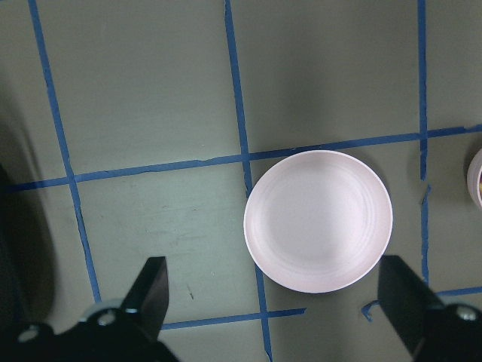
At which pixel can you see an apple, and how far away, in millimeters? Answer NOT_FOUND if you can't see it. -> NOT_FOUND
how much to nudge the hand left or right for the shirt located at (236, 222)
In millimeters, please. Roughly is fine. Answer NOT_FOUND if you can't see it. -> NOT_FOUND
Can you see a plate? Return a boolean. -> true
